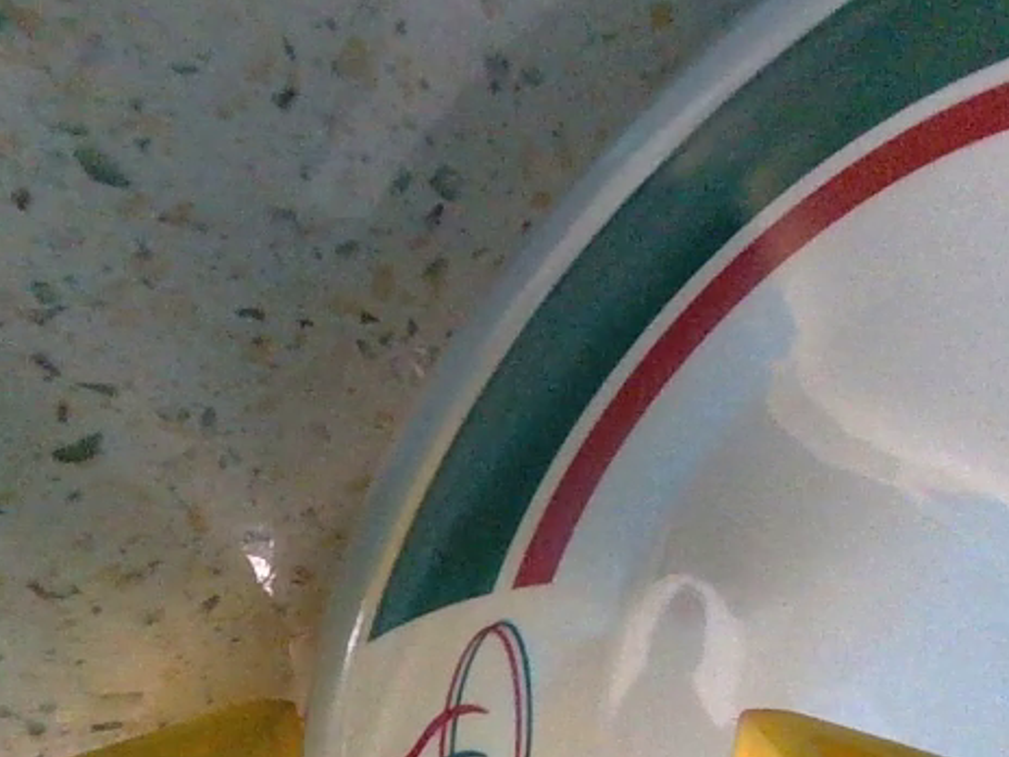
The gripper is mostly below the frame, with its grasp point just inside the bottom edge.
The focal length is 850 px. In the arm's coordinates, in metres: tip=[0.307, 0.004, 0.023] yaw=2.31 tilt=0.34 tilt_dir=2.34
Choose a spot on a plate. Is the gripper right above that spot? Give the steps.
Plate: pixel (816, 427)
Going straight down, the gripper lands at: (507, 733)
Gap right in the image: about 0.039 m
Gap up in the image: about 0.029 m
Image right, in the arm's axes = (cos(yaw), sin(yaw)) = (cos(2.31), sin(2.31)) = (-0.674, 0.739)
Image up, in the arm's axes = (-sin(yaw), cos(yaw)) = (-0.739, -0.674)
Move = gap right * image right + gap up * image up = 0.039 * (-0.674, 0.739) + 0.029 * (-0.739, -0.674) = (-0.048, 0.009) m
Goal = tip + move = (0.307, 0.004) + (-0.048, 0.009) = (0.259, 0.013) m
Distance to move = sqrt((-0.048)^2 + 0.009^2) = 0.049 m
Lined up (within 0.02 m)? 0.049 >= 0.02, so no
